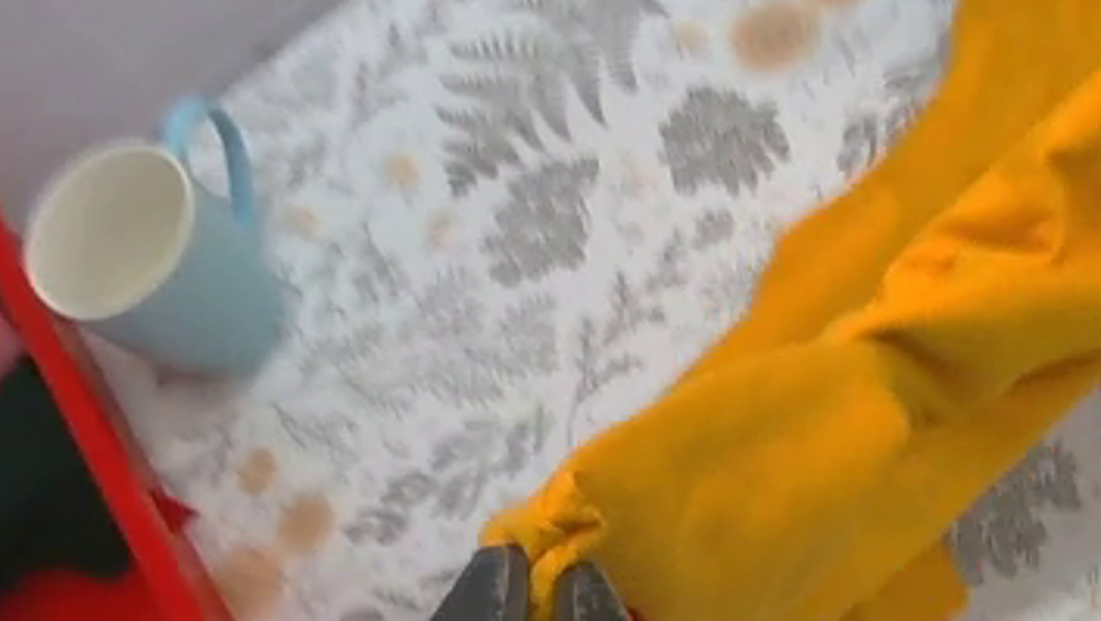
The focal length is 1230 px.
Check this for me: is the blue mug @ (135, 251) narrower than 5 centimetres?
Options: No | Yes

No

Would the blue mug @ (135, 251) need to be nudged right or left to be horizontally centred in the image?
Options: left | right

right

